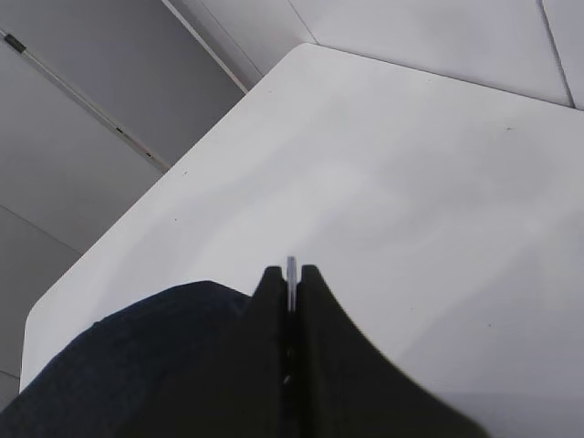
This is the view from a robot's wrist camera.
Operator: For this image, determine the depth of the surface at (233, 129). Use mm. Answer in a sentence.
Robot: The estimated depth of the surface at (233, 129) from the camera is 717 mm.
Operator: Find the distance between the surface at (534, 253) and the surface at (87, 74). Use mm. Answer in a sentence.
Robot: The segment joining the surface at (534, 253) and the surface at (87, 74) has a length of 1216 mm.
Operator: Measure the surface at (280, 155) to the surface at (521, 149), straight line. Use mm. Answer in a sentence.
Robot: The vector from the surface at (280, 155) to the surface at (521, 149) has a length of 296 mm.
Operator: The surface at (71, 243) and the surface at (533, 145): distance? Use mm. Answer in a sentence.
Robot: In the real scene, the surface at (71, 243) and the surface at (533, 145) are separated by 1280 mm, point to point.
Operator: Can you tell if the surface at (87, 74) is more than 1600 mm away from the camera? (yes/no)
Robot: no
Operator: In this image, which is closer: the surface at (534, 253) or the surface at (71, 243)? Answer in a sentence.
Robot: Looking at the surface at (534, 253) and the surface at (71, 243), what sits nearer the lens is the surface at (534, 253).
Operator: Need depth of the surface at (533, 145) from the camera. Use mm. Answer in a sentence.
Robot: The picture puts the surface at (533, 145) at a depth of 351 mm.
